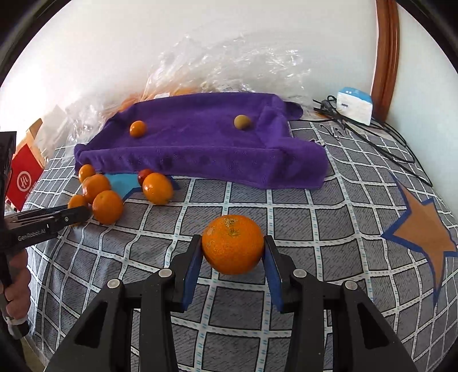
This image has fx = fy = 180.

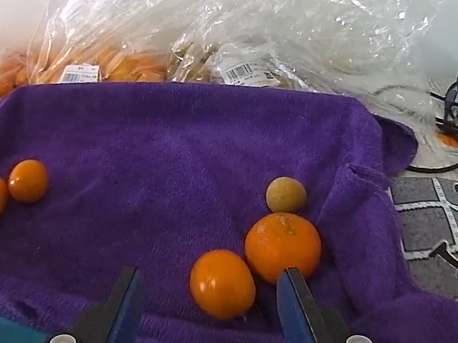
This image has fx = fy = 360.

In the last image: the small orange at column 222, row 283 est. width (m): 0.031
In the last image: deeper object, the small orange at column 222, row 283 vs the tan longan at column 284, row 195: tan longan
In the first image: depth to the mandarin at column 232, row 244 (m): 0.098
